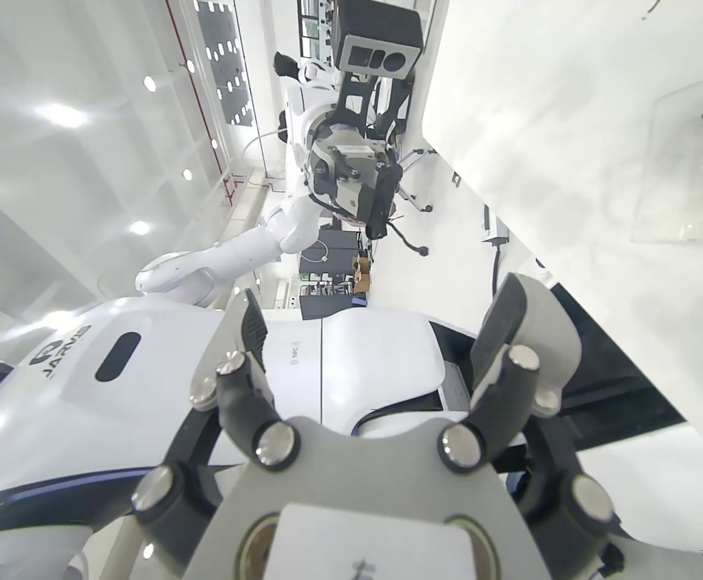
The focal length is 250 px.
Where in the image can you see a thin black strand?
(400, 232)

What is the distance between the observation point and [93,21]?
3709 mm

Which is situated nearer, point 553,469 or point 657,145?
point 553,469

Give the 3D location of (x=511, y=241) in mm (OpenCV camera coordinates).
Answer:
(700, -151, 1232)

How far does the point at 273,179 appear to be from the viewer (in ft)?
21.85

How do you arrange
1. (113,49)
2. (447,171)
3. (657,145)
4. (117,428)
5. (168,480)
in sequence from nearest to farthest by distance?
1. (168,480)
2. (657,145)
3. (117,428)
4. (447,171)
5. (113,49)

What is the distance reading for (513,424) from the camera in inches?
2.41

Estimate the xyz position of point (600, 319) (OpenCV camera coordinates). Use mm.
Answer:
(209, 45, 225)

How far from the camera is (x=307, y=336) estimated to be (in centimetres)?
41.4

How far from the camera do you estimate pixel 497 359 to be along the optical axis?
0.255ft

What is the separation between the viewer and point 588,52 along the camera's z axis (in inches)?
9.25

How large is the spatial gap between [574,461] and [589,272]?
239mm

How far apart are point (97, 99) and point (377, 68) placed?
20.565 ft

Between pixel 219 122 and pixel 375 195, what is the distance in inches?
310.74

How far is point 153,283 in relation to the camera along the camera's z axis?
0.46m

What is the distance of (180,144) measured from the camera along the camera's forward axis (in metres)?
5.25

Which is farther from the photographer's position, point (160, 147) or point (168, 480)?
point (160, 147)

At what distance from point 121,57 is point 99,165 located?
1.93 m
